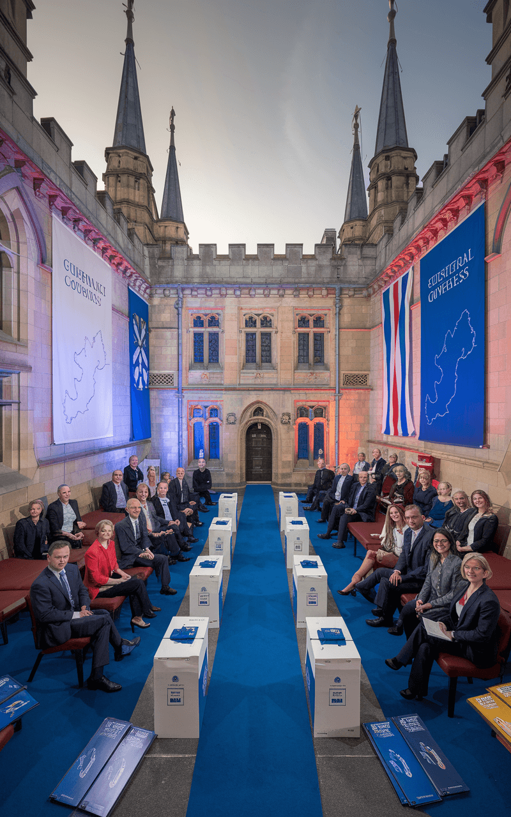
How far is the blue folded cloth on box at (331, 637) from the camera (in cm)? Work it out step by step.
Endpoints: (317, 636), (344, 636)
Physical size ≈ 24.8 cm
Apparent size = 344 − 317 = 27 px
Focal length ≈ 390 px
Depth = focal length × physical size / apparent size = 390 × 24.8 / 27 = 358.2 cm
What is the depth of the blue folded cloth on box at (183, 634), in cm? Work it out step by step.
Endpoints: (170, 634), (196, 635)
Physical size ≈ 23.4 cm
Apparent size = √((196 − 170)² + (635 − 634)²) = 26 px
Depth = focal length × physical size / apparent size = 390 × 23.4 / 26 = 351.0 cm
